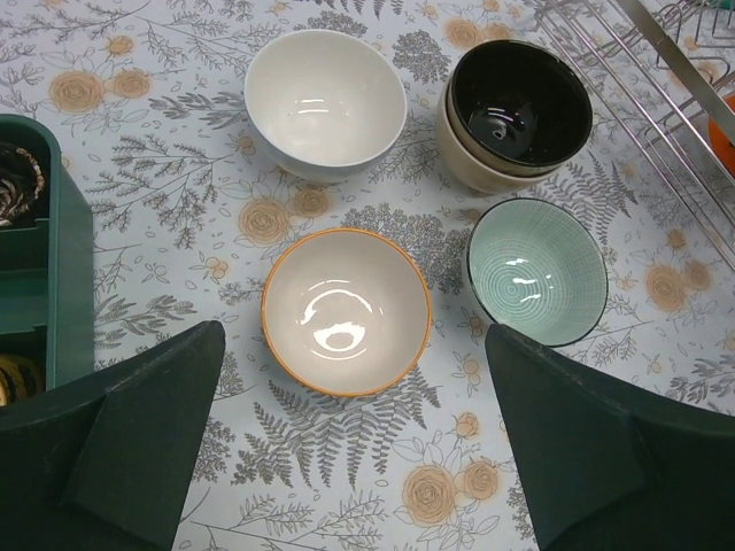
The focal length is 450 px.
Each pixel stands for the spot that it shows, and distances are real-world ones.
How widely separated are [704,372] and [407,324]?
28.4 centimetres

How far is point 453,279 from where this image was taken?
1.217 feet

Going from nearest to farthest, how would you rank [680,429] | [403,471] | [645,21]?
1. [680,429]
2. [403,471]
3. [645,21]

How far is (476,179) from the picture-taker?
352 millimetres

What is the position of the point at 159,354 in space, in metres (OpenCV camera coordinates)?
(-0.049, 0.018, 0.111)

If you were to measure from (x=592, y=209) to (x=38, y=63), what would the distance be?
1.607 feet

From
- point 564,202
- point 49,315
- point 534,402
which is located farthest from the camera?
point 564,202

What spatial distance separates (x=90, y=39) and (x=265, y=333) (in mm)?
299

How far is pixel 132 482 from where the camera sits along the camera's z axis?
0.09 metres

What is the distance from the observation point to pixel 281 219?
0.36 m

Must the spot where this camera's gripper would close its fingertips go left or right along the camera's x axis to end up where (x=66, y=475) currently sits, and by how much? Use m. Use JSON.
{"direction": "left", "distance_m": 0.045}

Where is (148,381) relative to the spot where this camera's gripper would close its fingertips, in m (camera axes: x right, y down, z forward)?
(-0.044, 0.004, -0.051)

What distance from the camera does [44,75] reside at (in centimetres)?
35.2

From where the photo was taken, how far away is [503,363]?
0.14 m

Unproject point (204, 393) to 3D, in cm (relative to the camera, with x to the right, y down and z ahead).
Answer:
(-4.6, 3.4, 13.4)

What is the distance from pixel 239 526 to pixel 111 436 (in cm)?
24.6

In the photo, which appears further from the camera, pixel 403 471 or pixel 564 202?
pixel 564 202

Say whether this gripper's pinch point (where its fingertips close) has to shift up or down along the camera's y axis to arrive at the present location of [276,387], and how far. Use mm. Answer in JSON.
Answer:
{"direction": "down", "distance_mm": 58}

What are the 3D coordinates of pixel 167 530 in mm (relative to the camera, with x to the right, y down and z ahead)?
(-47, 61, 108)

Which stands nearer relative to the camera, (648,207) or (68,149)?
(68,149)

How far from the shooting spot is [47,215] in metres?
0.26

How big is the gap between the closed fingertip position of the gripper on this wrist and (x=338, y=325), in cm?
19.2

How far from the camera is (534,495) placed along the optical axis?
4.37 inches

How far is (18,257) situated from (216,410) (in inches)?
6.35

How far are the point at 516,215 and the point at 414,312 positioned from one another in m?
0.11

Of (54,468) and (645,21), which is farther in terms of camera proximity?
(645,21)

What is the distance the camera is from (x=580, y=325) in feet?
1.06
